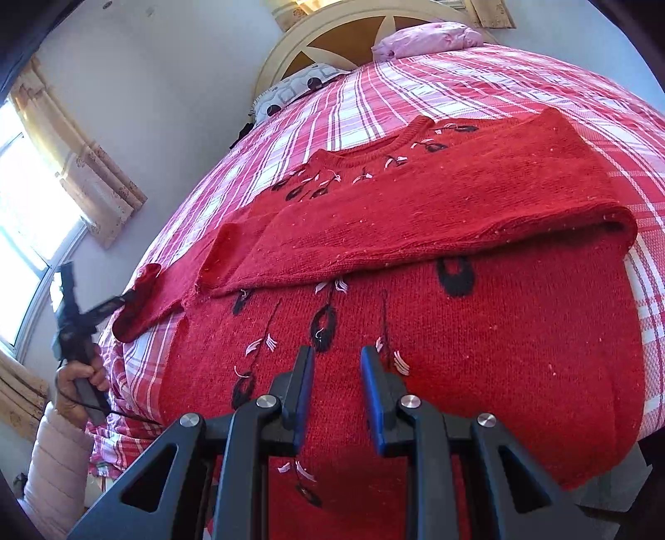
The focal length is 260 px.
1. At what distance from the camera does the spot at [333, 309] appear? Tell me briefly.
The camera sees the spot at [333, 309] at a depth of 15.7cm.
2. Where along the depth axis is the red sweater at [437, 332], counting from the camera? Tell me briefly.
In camera coordinates, the red sweater at [437, 332] has a depth of 11.4cm.
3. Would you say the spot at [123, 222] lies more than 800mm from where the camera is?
yes
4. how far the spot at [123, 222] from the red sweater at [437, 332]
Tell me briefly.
distance from the spot at [123, 222] to the red sweater at [437, 332] is roughly 157.9cm
